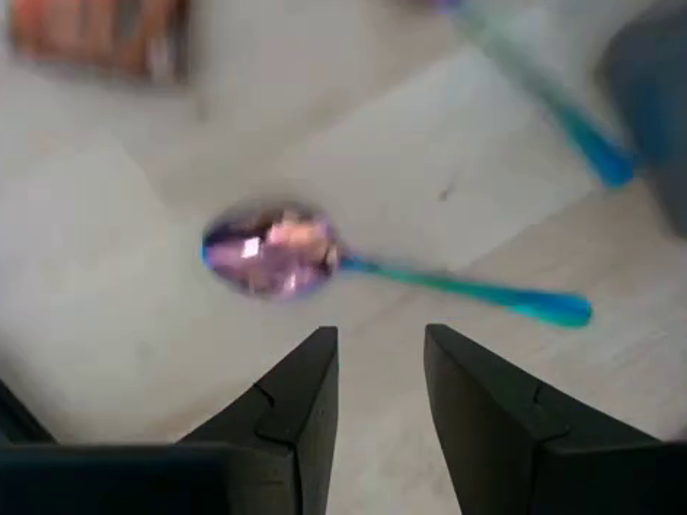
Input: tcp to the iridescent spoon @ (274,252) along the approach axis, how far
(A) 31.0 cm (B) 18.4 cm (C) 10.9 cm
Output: (C) 10.9 cm
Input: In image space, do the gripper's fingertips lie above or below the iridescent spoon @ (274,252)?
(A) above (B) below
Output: (B) below
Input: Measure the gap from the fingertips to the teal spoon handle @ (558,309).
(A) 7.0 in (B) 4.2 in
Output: (A) 7.0 in
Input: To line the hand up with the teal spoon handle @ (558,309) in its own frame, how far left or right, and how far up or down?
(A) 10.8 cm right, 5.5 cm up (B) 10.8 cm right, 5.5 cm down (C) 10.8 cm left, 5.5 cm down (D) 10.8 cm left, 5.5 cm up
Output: (B) 10.8 cm right, 5.5 cm down
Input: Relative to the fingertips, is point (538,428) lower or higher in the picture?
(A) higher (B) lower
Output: (B) lower
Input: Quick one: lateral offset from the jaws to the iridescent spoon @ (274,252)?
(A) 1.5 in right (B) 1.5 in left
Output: (B) 1.5 in left
